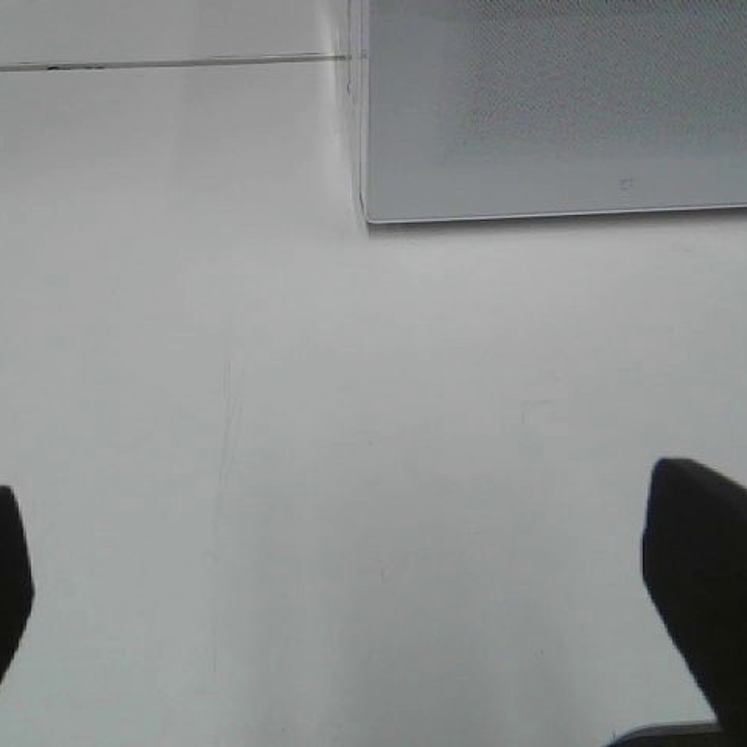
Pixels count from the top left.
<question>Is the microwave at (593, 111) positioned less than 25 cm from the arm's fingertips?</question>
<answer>nope</answer>
